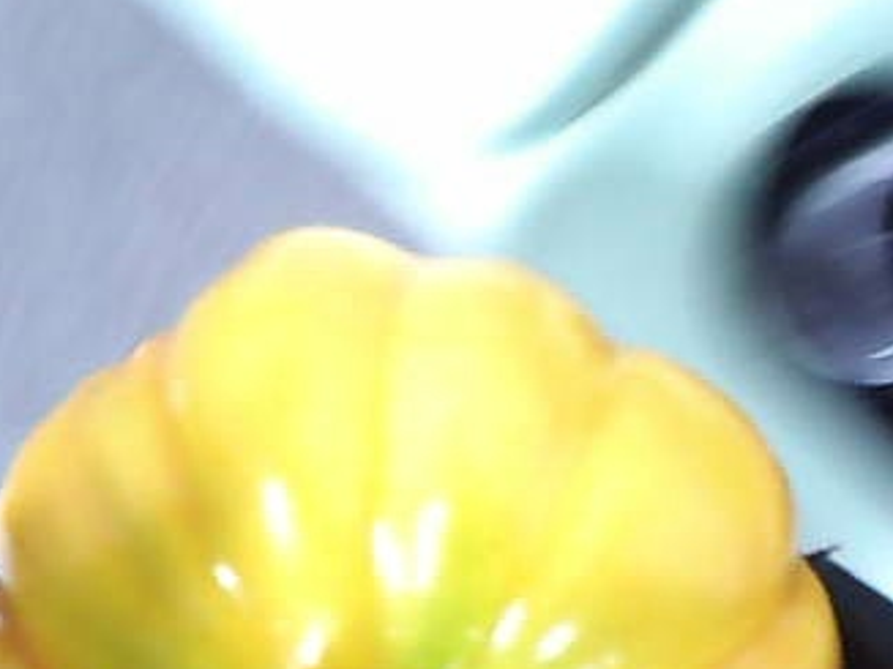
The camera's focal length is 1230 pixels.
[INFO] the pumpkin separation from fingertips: 3.1 cm.
